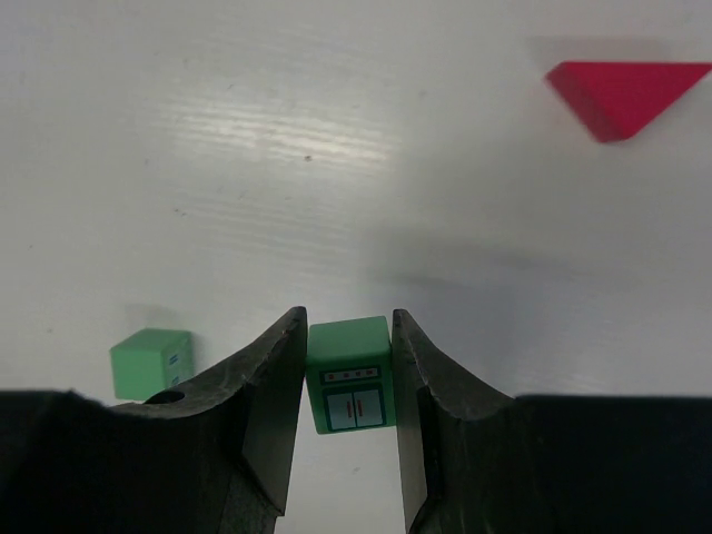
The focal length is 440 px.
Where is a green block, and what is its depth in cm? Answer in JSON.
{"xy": [349, 378], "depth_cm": 13.6}
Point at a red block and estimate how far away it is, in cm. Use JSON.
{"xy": [616, 99], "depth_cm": 17.5}
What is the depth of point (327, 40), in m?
0.207
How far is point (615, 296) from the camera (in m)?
0.217
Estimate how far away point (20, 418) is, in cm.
3.3
